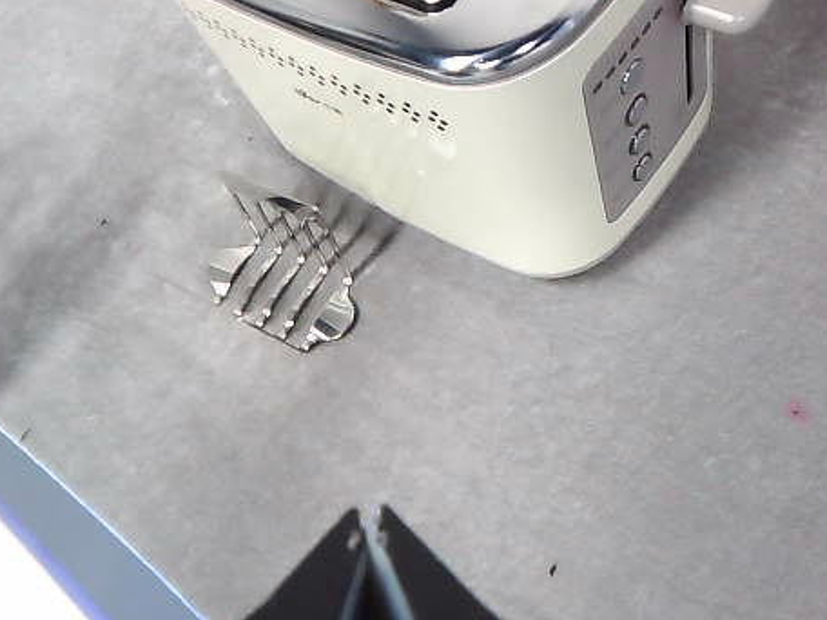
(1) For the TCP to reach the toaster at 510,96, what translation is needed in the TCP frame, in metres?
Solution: Right by 0.050 meters, up by 0.057 meters, forward by 0.208 meters
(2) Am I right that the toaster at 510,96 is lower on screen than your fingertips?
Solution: No
